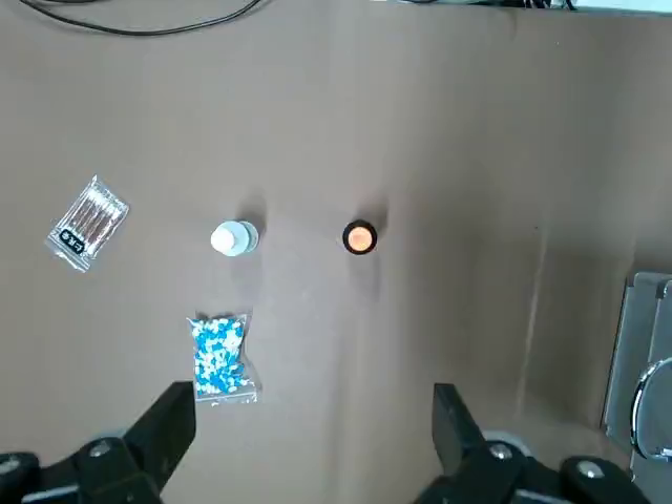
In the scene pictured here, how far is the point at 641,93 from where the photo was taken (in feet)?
1.83

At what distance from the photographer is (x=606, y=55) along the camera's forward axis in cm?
55.6

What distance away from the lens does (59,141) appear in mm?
601

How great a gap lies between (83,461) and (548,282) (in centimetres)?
60.9

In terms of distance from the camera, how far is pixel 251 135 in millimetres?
587

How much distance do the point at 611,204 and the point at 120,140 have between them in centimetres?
71.5

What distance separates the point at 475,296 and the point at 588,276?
0.16m

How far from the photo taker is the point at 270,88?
58.1 centimetres

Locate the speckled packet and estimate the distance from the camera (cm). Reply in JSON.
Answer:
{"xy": [221, 357], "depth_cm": 60.7}

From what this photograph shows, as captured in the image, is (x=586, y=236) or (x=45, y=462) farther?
(x=45, y=462)

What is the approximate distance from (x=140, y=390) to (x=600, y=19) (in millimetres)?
853

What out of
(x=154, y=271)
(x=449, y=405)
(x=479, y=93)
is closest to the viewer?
(x=449, y=405)

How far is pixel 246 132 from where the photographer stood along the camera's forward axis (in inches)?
23.12

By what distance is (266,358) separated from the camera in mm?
612

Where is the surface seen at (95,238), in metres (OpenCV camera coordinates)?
(-0.366, -0.029, 0.611)

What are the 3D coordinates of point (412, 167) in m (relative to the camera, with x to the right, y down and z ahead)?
(0.106, -0.129, 0.580)

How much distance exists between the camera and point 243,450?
62.4 cm

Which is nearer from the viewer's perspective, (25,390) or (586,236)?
(586,236)
